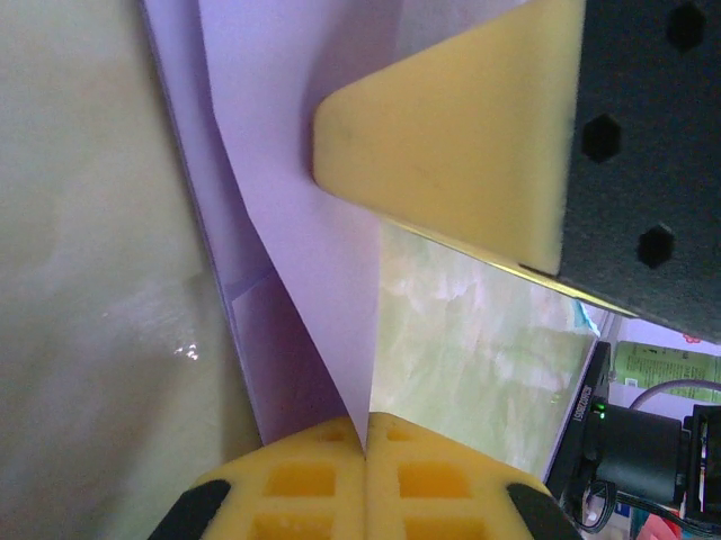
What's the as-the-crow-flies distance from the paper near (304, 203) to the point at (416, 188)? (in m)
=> approximately 0.021m
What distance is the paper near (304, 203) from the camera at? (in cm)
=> approximately 7.5cm
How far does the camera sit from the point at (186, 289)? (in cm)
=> approximately 6.6cm
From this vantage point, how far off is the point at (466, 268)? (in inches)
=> approximately 5.9in
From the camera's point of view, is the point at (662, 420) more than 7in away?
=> yes
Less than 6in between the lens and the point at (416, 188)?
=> yes
